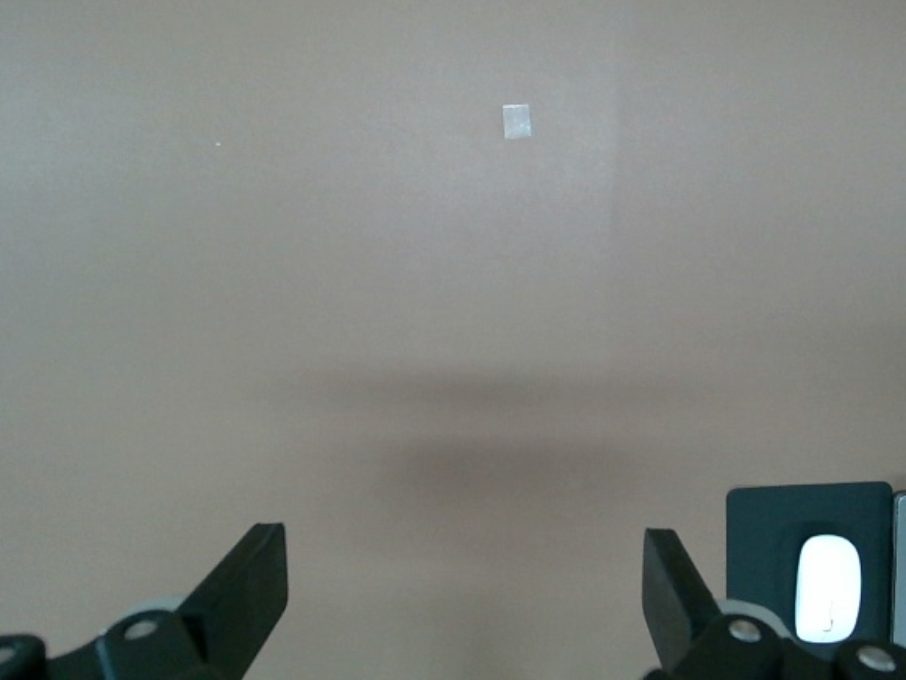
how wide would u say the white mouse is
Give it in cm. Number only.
5.9
